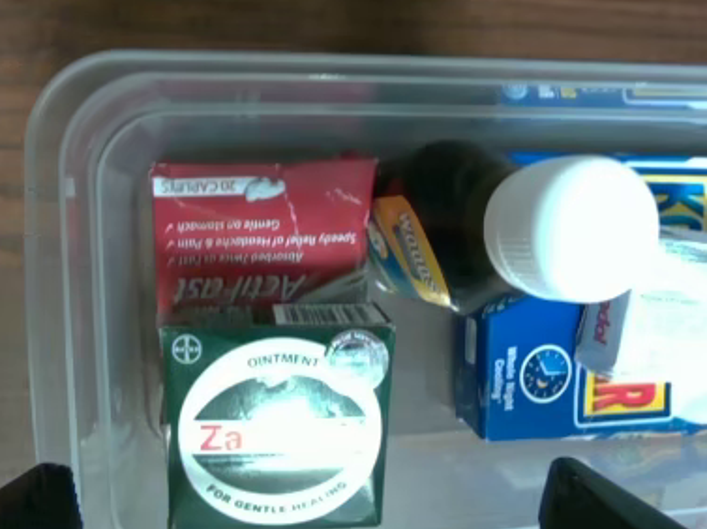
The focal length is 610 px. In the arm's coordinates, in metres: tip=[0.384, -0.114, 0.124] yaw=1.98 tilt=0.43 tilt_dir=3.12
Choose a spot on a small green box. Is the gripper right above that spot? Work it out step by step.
Small green box: pixel (280, 368)
Spot straight below the gripper: (243, 385)
Offset right in the image ~ 0.010 m
Offset up in the image ~ 0.005 m
Image right, in the arm's axes = (cos(yaw), sin(yaw)) = (cos(1.98), sin(1.98)) = (-0.398, 0.917)
Image up, in the arm's axes = (-sin(yaw), cos(yaw)) = (-0.917, -0.398)
Move = offset right * image right + offset up * image up = 0.010 * (-0.398, 0.917) + 0.005 * (-0.917, -0.398) = (-0.009, 0.007) m
New position = tip + move = (0.384, -0.114) + (-0.009, 0.007) = (0.375, -0.107) m
Length of the move = sqrt((-0.009)**2 + 0.007**2) = 0.011 m
Lined up (within 0.02 m)? 0.011 < 0.02, so yes
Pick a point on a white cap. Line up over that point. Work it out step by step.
White cap: pixel (572, 227)
Spot straight below the gripper: (243, 385)
Offset right in the image ~ 0.060 m
Offset up in the image ~ 0.043 m
Image right, in the arm's axes = (cos(yaw), sin(yaw)) = (cos(1.98), sin(1.98)) = (-0.398, 0.917)
Image up, in the arm's axes = (-sin(yaw), cos(yaw)) = (-0.917, -0.398)
Move = offset right * image right + offset up * image up = 0.060 * (-0.398, 0.917) + 0.043 * (-0.917, -0.398) = (-0.063, 0.038) m
New position = tip + move = (0.384, -0.114) + (-0.063, 0.038) = (0.321, -0.076) m
Length of the move = sqrt((-0.063)**2 + 0.038**2) = 0.074 m
Already lined up (within 0.02 m)? 0.074 >= 0.02, so no
